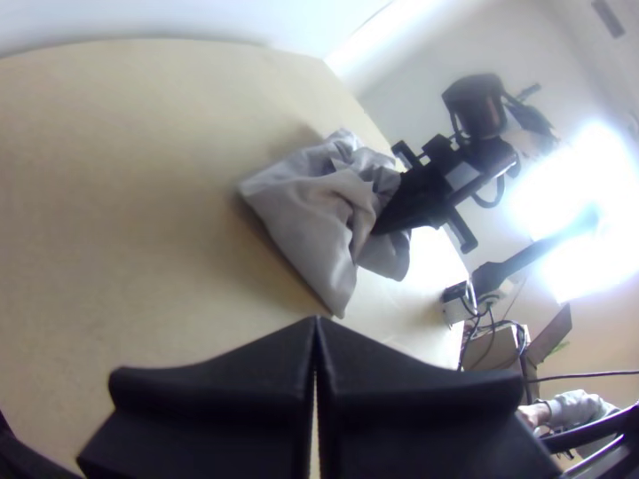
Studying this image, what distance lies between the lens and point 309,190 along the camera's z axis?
32.6 centimetres

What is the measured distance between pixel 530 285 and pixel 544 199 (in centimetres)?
59.3

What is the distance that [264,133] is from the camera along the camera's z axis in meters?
0.41

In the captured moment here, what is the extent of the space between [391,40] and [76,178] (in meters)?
1.37

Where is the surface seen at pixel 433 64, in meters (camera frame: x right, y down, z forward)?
(0.620, -0.951, 1.383)

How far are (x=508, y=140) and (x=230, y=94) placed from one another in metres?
0.37

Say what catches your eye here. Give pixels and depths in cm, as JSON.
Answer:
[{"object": "t-shirt", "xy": [299, 208], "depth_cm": 31.6}]

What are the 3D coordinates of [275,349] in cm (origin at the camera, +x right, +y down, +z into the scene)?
(-1.0, 2.5, 6.7)

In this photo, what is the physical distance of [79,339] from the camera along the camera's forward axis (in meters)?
0.15

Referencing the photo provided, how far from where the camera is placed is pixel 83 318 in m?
0.16

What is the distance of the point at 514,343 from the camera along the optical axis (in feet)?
2.85

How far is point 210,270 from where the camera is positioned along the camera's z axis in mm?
260

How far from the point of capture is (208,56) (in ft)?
1.29

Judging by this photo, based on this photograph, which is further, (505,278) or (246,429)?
(505,278)

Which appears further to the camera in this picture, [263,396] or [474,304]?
[474,304]

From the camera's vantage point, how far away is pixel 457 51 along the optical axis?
128.9 cm

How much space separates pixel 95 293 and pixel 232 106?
306 mm

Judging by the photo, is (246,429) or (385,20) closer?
(246,429)
